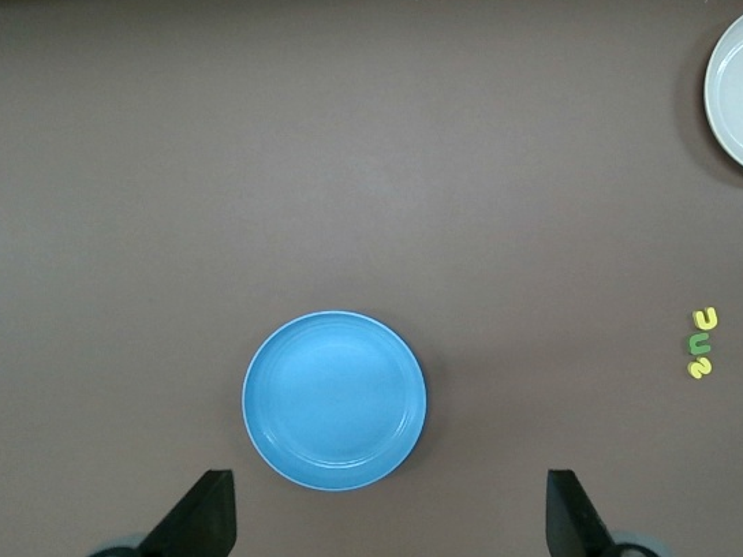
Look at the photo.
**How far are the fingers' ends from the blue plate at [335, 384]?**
439 millimetres

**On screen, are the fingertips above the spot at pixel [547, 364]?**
no

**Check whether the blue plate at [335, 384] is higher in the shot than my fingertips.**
yes

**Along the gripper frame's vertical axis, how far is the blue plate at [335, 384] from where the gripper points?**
down by 91 millimetres

